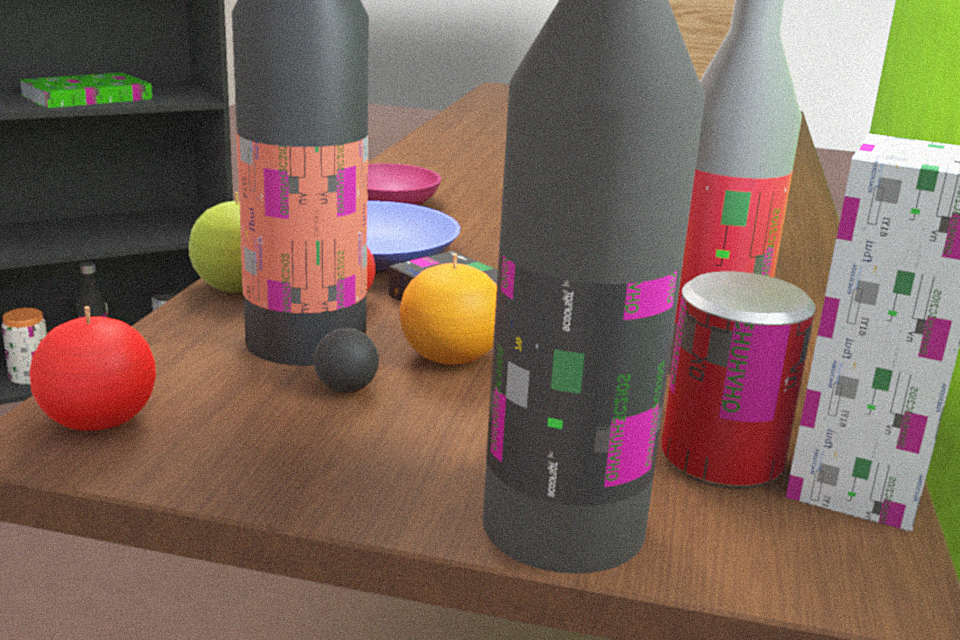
Operator: how far behind the box located at (884, 335), depth-wise, is the ball located at (346, 360)? In cm, please. Round it. Return JSON.
Robot: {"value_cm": 12}
Operator: how far behind the spot at pixel (582, 13), depth-wise, is the spot at pixel (777, 547)? In cm, please. Round it. Return JSON.
Robot: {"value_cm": 11}
Operator: how far behind the can located at (736, 378), depth-wise, is the bowl located at (401, 181)? In cm, please. Round it. Return JSON.
Robot: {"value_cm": 56}
